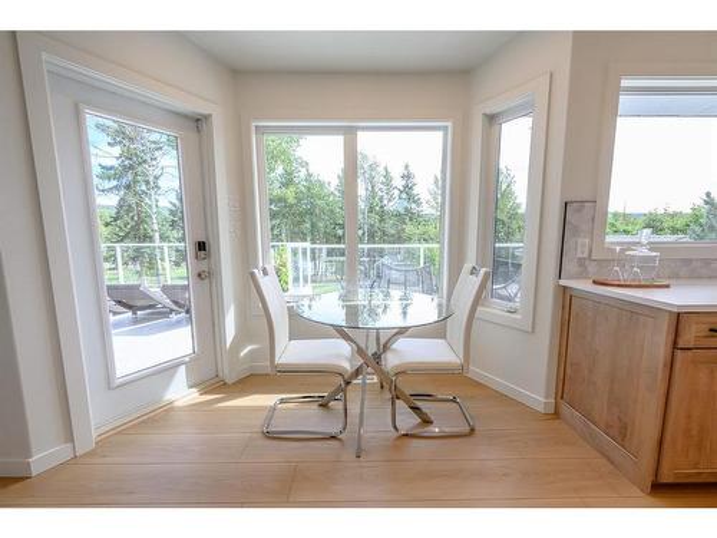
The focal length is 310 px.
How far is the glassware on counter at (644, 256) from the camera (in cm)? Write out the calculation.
Edge pixels: (643, 228), (647, 283)
Physical size ≈ 31.5 cm
Size in pixels = √((647 − 643)² + (283 − 228)²) = 55 px
Depth = focal length × physical size ÷ size in pixels = 310 × 31.5 ÷ 55 = 177.5 cm
